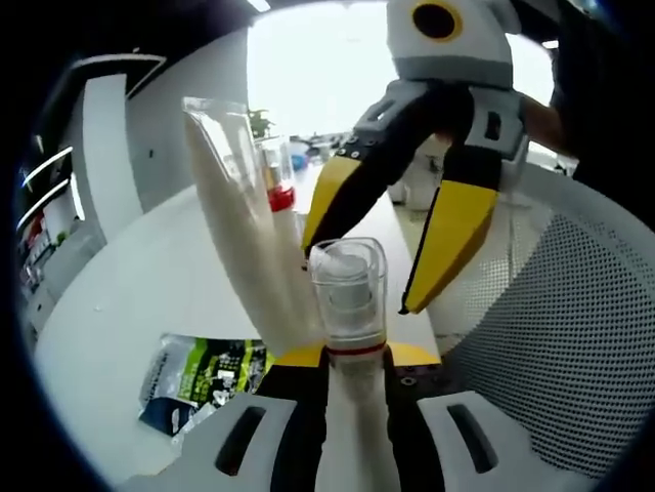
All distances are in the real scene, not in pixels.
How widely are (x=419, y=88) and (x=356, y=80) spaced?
2271 millimetres

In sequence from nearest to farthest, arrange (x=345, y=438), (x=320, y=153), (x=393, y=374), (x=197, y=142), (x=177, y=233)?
(x=197, y=142)
(x=393, y=374)
(x=345, y=438)
(x=177, y=233)
(x=320, y=153)

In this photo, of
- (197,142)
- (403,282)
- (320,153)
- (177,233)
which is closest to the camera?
(197,142)

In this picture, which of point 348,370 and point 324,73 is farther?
point 324,73

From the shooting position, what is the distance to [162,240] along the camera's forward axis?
0.407 meters

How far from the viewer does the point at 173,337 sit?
6.83 inches

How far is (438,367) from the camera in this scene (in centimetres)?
7.7

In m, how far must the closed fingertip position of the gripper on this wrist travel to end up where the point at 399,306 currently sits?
0.101

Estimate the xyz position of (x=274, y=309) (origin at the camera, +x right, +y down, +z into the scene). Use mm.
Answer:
(-39, 30, 109)

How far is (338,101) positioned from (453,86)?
7.356ft

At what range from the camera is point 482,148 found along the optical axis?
6.6 centimetres

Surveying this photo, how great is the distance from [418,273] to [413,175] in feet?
7.464

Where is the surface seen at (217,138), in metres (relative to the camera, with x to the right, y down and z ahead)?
(-0.049, -0.042, 0.062)

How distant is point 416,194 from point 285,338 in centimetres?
227.2

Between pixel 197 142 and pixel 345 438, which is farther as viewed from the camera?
pixel 345 438

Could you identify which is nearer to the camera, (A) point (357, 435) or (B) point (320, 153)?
(A) point (357, 435)

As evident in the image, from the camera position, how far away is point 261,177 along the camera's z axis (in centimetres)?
10.5

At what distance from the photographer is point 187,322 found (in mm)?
196

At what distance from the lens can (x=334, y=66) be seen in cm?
158.3

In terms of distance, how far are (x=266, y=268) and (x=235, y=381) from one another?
0.405 ft

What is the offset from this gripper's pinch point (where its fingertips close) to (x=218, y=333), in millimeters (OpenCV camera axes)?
(-133, 34, 62)

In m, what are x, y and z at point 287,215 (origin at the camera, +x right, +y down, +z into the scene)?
(-0.037, -0.022, 0.126)

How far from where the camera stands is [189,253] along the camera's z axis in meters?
0.332

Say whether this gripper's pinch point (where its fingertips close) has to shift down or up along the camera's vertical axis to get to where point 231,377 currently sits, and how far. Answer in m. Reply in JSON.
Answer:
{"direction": "down", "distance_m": 0.056}

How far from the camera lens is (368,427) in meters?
0.113

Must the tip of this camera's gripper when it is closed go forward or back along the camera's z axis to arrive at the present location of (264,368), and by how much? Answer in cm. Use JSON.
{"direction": "forward", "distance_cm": 3.1}

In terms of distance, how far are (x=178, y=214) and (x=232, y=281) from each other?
2.390 feet
